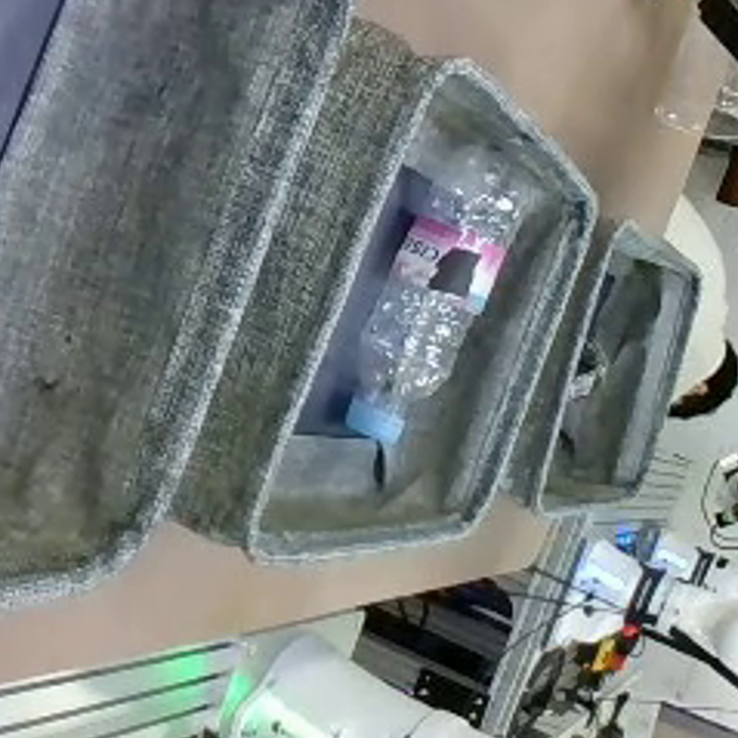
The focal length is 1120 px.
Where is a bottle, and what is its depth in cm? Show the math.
Position in the image: (452, 254)
Opposite edges: (389, 277), (474, 313)
Size in the image = sqrt((474 - 389)^2 + (313 - 277)^2) = 92 px
Real size: about 5.0 cm
Depth = focal length * real size / size in the image = 1120 * 5.0 / 92 = 60.9 cm
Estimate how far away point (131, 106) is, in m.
0.354
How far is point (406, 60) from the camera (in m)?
0.406
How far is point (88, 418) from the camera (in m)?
0.364
